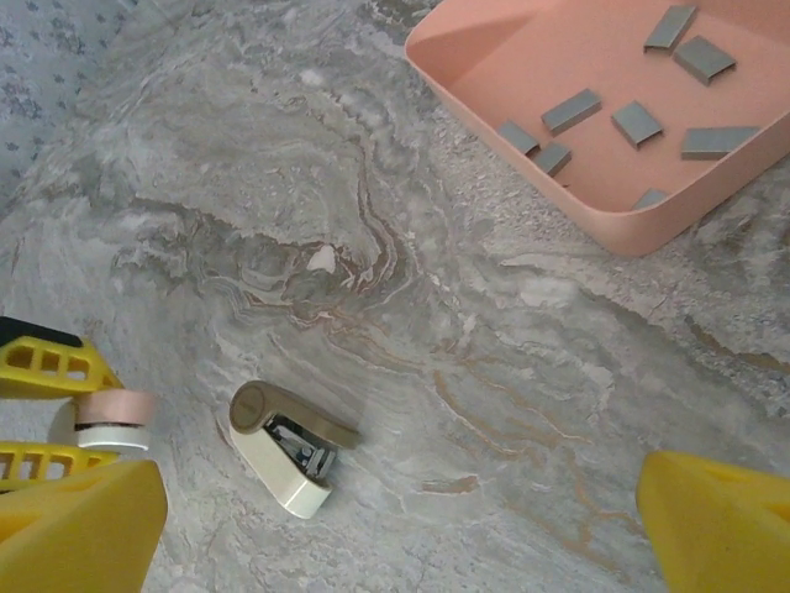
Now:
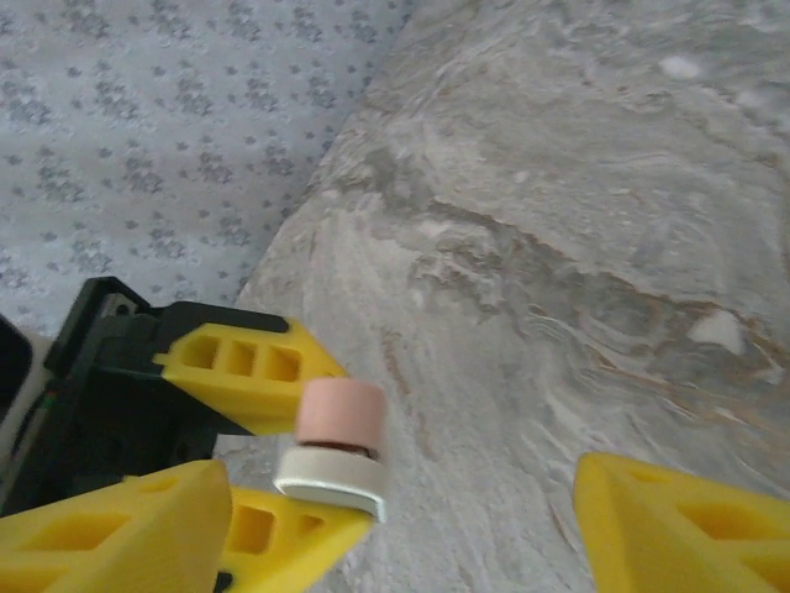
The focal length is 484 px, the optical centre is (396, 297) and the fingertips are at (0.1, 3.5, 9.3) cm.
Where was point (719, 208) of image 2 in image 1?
[327, 175]
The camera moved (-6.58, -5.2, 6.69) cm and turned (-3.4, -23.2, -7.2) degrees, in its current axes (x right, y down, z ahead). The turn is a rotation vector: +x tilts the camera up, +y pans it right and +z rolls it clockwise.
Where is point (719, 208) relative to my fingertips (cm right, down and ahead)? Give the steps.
Match in image 1: (327, 175)
Lens distortion: small
Without the rotation = (327, 175) rotated by (3.4, 23.2, 7.2) degrees = (546, 144)
Parallax in x = 546 − 719 = -173 px
Pixels from centre = 546 − 396 = 150 px
Depth = (focal length × move right − pixels from centre × move ahead) / parallax = (484 × (-6.58) − 150 × 6.69) / (-173) = (-3184.72 − 1003.5) / (-173) = -4188.22 / (-173) = 24.2 cm
Right of the camera ≈ 16.3 cm
Down from the camera ≈ -4.5 cm
From the fingertips = (right, down, depth) − fingertips = (16.3, -4.5, 24.2) − (0.1, 3.5, 9.3) = (16.2, -8.0, 14.9) cm
Is that point where the fingertips would close? no
